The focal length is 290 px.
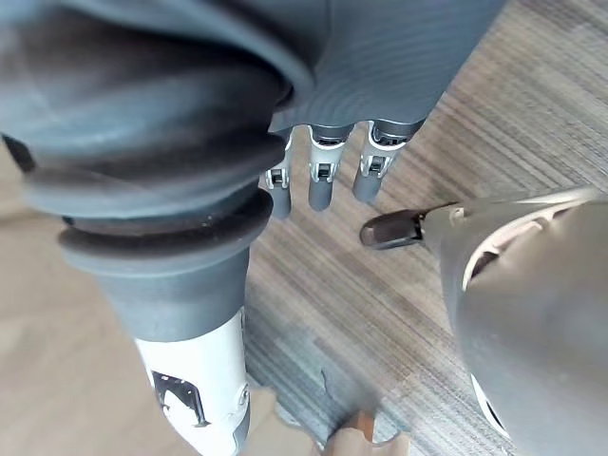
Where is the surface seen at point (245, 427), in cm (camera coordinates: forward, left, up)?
(8.9, 1.6, -5.9)

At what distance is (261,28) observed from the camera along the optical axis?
44 mm

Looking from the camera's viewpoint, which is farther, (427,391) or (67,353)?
(427,391)

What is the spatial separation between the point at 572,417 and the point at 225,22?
7.18 inches

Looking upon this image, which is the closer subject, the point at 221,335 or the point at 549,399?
the point at 221,335

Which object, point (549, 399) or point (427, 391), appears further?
point (427, 391)

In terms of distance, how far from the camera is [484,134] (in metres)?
0.530

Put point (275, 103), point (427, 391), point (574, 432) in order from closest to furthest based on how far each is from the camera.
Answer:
1. point (275, 103)
2. point (574, 432)
3. point (427, 391)

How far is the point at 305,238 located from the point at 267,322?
9.26 inches

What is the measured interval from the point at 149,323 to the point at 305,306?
2.064 feet

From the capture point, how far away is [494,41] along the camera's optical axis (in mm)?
510

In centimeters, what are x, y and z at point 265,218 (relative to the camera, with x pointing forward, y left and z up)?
(6.6, 0.7, 0.5)

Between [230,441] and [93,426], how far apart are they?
16.20 inches

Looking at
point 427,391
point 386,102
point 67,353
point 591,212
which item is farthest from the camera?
point 427,391

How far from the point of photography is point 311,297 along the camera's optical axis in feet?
2.187

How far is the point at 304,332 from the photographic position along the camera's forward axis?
26.99 inches

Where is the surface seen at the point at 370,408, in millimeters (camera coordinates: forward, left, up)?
(664, -171, -393)

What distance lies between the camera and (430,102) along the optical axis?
0.292 ft

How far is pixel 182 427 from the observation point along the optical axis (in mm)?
77

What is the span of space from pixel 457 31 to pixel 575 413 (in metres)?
0.153

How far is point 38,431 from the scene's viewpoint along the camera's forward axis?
1.082ft

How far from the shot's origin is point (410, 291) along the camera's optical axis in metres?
0.605

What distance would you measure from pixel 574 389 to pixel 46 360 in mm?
540
